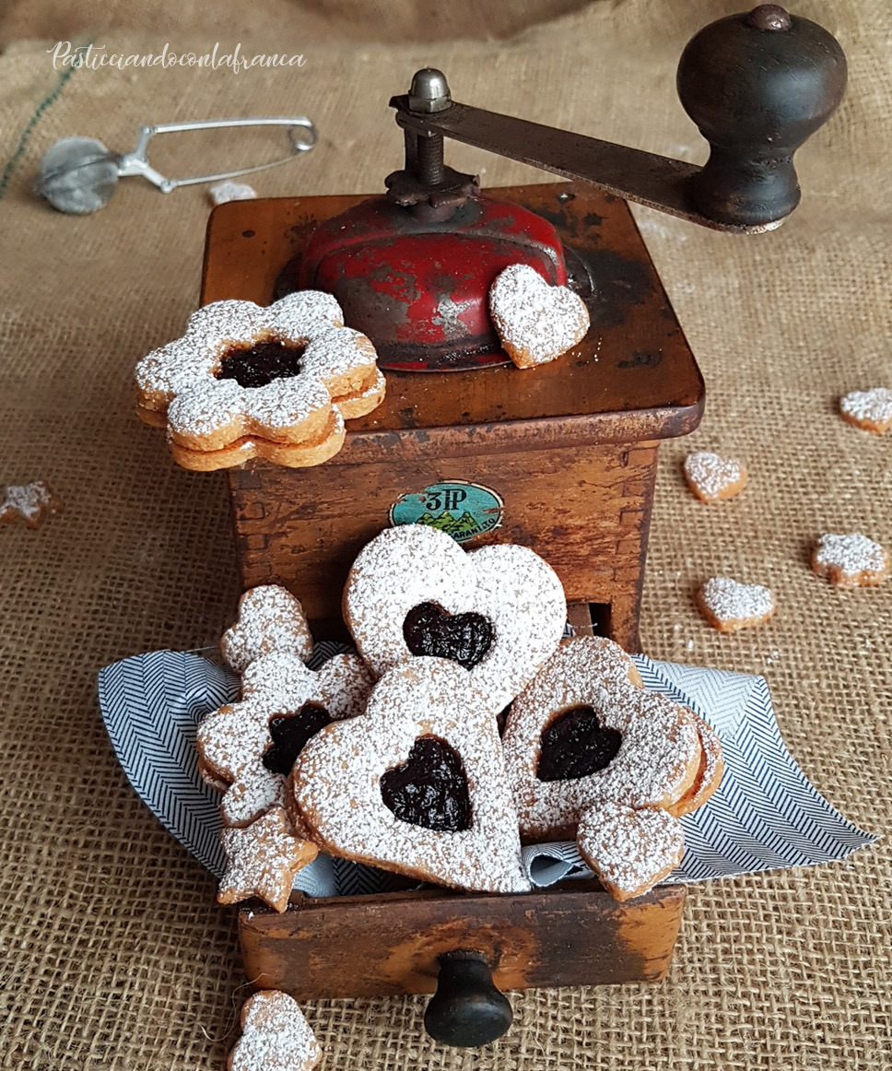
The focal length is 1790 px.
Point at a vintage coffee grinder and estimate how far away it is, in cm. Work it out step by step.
Pixel: (502, 447)
Edge pixels: (390, 986), (698, 34)
Size in the image = sqrt((698 - 390)**2 + (986 - 34)**2) = 1001 px
Real size ~ 25.2 cm
Distance from the camera = focal length * real size / size in the image = 1790 * 25.2 / 1001 = 45.1 cm
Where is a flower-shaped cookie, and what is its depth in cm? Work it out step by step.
Pixel: (260, 382)
Edge pixels: (138, 406), (374, 361)
Size in the image = sqrt((374 - 138)**2 + (406 - 361)**2) = 240 px
Real size ~ 5.8 cm
Distance from the camera = focal length * real size / size in the image = 1790 * 5.8 / 240 = 43.3 cm
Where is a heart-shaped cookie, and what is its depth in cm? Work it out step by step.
Pixel: (416, 784)
Edge pixels: (337, 722), (523, 891)
Size in the image = sqrt((523 - 337)**2 + (891 - 722)**2) = 251 px
Real size ~ 5.7 cm
Distance from the camera = focal length * real size / size in the image = 1790 * 5.7 / 251 = 40.6 cm
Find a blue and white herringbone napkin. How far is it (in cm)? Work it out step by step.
Pixel: (715, 831)
Edge pixels: (116, 746), (871, 837)
Size in the image = sqrt((871 - 116)**2 + (837 - 746)**2) = 760 px
Real size ~ 19.5 cm
Distance from the camera = focal length * real size / size in the image = 1790 * 19.5 / 760 = 45.9 cm
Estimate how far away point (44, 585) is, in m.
0.541
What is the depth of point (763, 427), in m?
0.609
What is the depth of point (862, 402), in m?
0.609
